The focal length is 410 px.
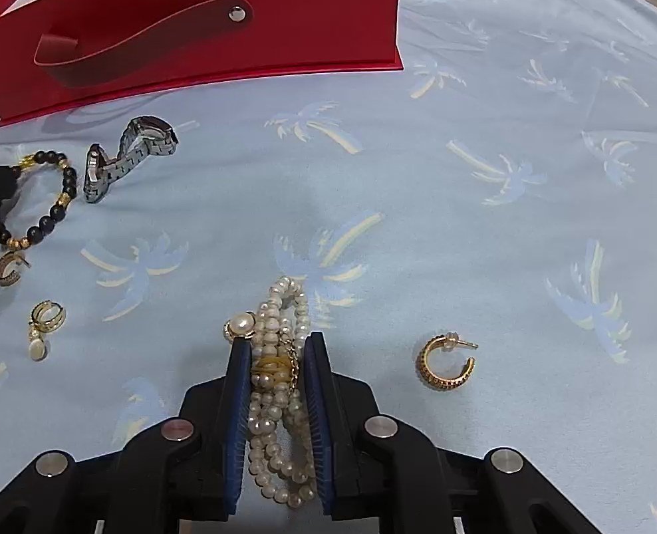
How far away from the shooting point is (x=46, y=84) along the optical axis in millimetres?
227

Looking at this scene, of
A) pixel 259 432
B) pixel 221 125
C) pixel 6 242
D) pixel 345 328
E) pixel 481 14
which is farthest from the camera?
pixel 481 14

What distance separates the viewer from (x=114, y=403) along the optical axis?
0.392 feet

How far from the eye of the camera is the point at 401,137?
0.648ft

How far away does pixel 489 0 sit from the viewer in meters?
0.313

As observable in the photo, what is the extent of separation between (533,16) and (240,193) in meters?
0.338

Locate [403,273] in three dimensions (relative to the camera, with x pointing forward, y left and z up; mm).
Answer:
(149, -27, -3)

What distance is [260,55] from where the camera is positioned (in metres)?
0.233

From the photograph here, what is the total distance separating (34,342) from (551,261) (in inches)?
8.20

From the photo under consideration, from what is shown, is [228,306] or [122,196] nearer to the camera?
[228,306]

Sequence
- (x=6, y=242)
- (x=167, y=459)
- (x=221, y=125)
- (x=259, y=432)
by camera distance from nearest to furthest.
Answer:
(x=167, y=459), (x=259, y=432), (x=6, y=242), (x=221, y=125)

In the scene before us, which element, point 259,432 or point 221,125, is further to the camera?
point 221,125

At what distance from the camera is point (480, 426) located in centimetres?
11.4

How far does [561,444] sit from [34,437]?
176 millimetres

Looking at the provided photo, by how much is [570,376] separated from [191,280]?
0.465 ft

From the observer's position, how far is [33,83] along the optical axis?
0.225 meters

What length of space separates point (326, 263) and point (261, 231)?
31 mm

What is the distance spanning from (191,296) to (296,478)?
7.6 centimetres

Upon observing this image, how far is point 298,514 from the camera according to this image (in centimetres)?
10.0

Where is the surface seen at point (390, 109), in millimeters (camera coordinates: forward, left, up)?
(214, -35, 86)

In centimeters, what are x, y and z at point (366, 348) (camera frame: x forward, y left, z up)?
(13.1, -1.2, -2.6)

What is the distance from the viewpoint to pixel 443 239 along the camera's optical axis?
0.517 feet

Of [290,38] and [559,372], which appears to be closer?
[559,372]
